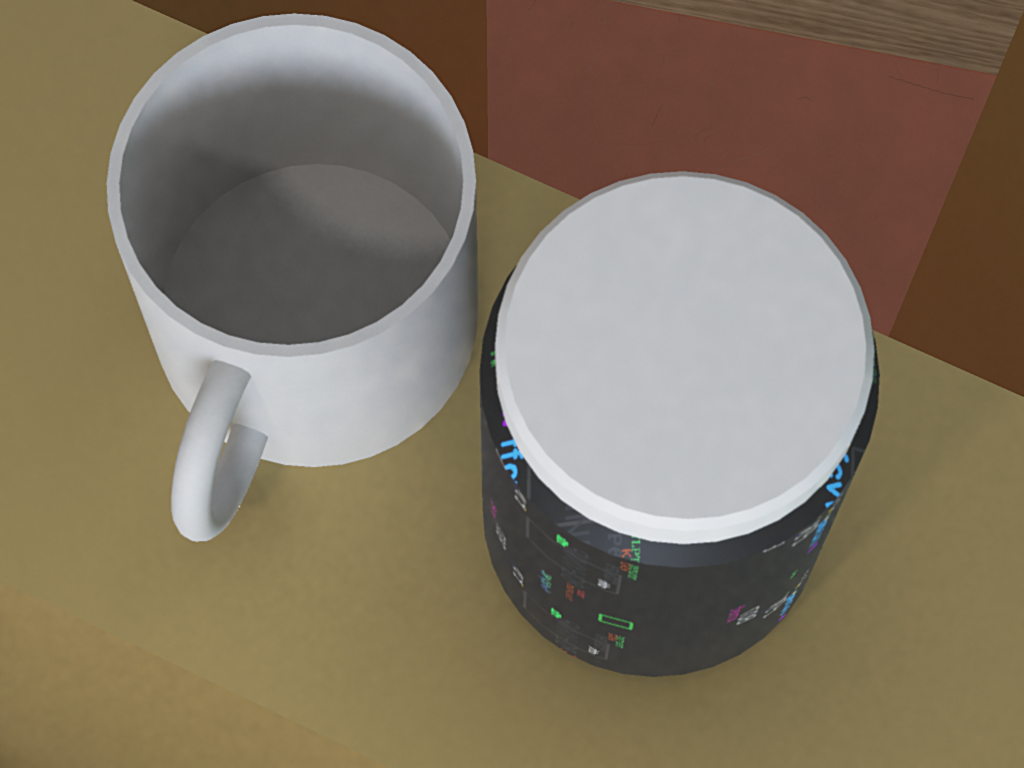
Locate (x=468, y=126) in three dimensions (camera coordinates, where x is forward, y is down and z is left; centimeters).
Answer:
(135.2, -12.5, 2.1)

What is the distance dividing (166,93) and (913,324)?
653 mm

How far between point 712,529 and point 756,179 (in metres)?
0.865

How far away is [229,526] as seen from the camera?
736mm

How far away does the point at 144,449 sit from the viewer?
2.436 ft

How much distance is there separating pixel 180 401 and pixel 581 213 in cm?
17.7

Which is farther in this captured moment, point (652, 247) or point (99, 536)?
point (99, 536)

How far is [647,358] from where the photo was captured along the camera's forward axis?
60.0 cm

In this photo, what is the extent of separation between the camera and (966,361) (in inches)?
46.72

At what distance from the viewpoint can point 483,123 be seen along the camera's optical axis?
1.360m

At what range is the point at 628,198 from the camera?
2.006 feet

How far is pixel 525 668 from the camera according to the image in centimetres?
72.5

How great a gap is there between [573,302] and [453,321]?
96mm

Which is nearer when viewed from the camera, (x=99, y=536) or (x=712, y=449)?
(x=712, y=449)

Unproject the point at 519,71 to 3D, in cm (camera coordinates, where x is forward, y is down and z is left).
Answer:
(145.9, -16.4, -0.4)

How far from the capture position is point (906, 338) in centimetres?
129.5

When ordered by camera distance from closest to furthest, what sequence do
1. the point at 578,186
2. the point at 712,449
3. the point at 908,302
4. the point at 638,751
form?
the point at 712,449 → the point at 638,751 → the point at 908,302 → the point at 578,186

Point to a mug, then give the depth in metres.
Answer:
(296, 243), 0.756 metres
